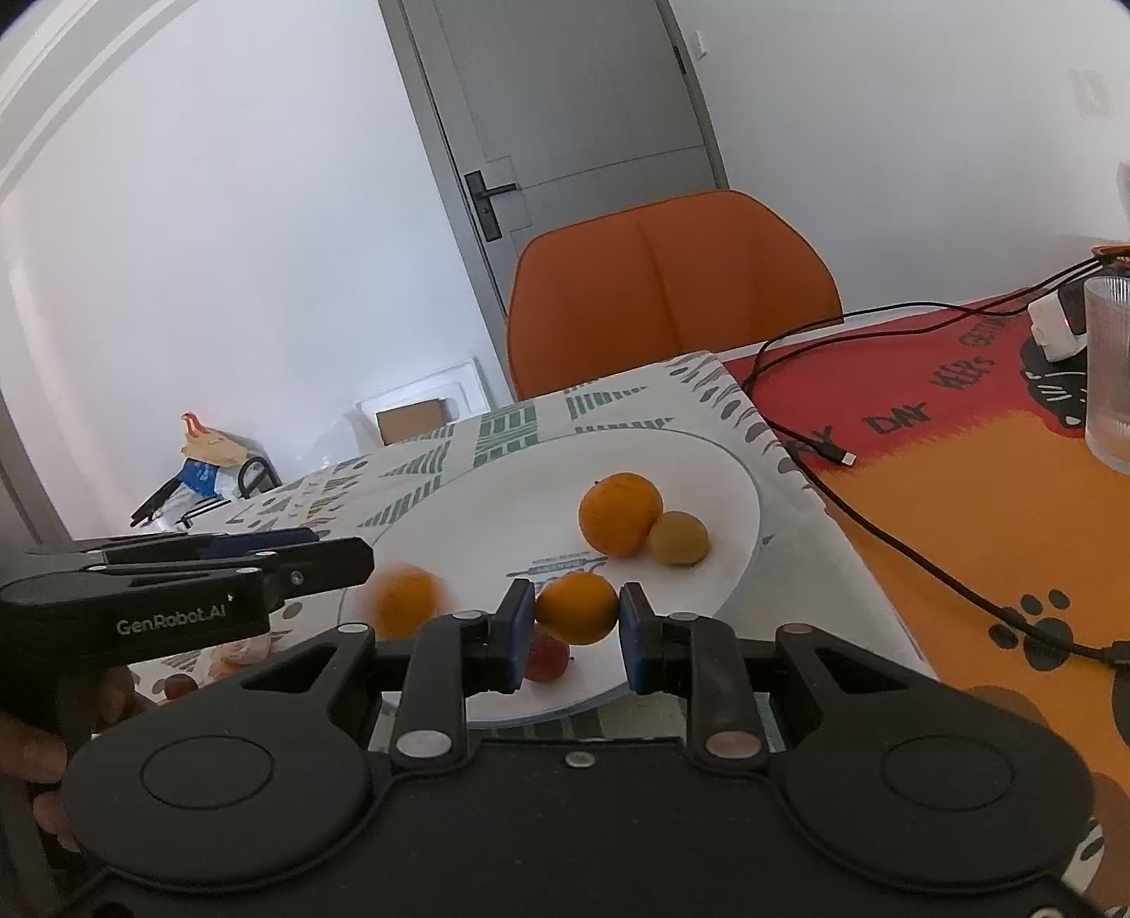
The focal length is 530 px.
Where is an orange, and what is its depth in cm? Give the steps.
Location: (621, 508)
Edge pixels: (595, 550), (640, 476)
Size in the image = sqrt((640 - 595)^2 + (550 - 476)^2) = 87 px
True size: about 4.1 cm
Depth = focal length * true size / size in the image = 530 * 4.1 / 87 = 25.0 cm
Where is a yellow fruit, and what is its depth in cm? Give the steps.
Location: (676, 540)
Edge pixels: (647, 538), (709, 538)
Size in the image = 709 - 647 = 62 px
True size: about 2.7 cm
Depth = focal length * true size / size in the image = 530 * 2.7 / 62 = 23.1 cm
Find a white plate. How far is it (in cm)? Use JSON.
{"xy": [500, 524], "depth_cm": 30.2}
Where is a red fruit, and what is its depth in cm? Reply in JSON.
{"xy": [547, 664], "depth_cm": 19.2}
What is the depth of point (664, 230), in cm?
72.4
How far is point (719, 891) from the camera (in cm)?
3.4
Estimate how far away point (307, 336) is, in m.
1.614
